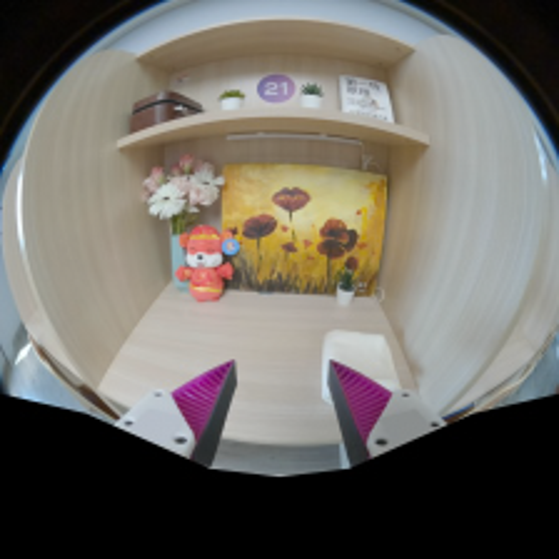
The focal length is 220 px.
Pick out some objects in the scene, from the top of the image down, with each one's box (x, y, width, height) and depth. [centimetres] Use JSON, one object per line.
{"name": "small potted plant", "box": [220, 90, 25, 20], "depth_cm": 36.0}
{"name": "pink and white flowers", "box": [142, 155, 83, 75], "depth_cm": 51.1}
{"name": "yellow flower painting", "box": [222, 165, 165, 129], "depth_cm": 61.7}
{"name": "red plush toy", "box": [175, 225, 60, 77], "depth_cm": 60.4}
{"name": "light blue vase", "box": [170, 235, 20, 57], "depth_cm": 60.7}
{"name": "small potted plant", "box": [337, 257, 22, 50], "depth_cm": 62.8}
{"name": "white cloth", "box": [322, 329, 80, 75], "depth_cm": 45.6}

